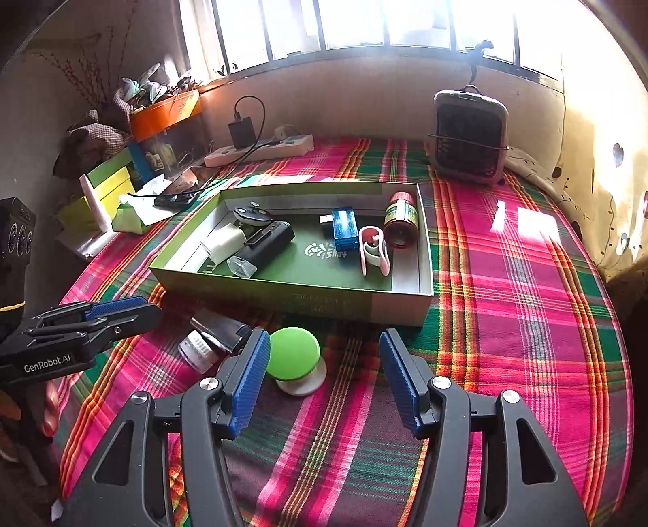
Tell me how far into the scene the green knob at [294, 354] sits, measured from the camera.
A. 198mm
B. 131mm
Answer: B.
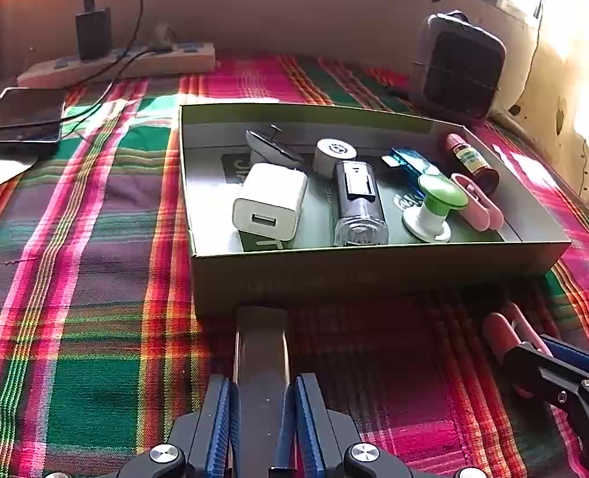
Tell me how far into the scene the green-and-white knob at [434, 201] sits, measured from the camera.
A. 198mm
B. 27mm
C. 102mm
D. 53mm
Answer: A.
